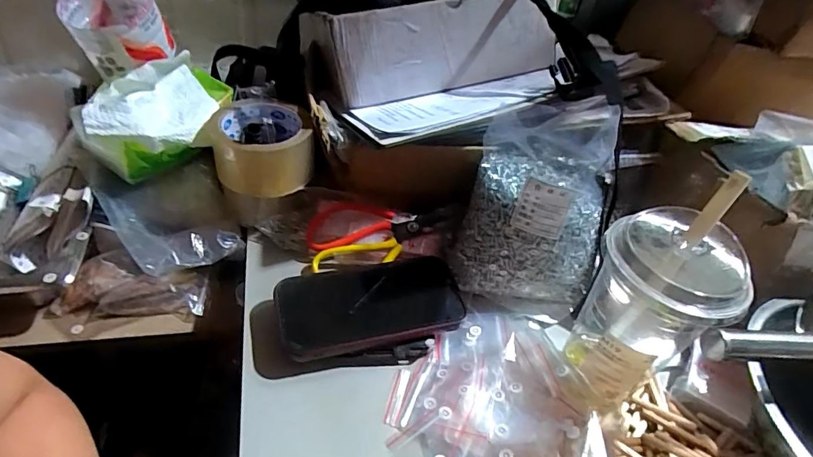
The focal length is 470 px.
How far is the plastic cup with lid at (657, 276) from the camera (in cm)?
34.6
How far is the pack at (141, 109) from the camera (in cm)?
46.1
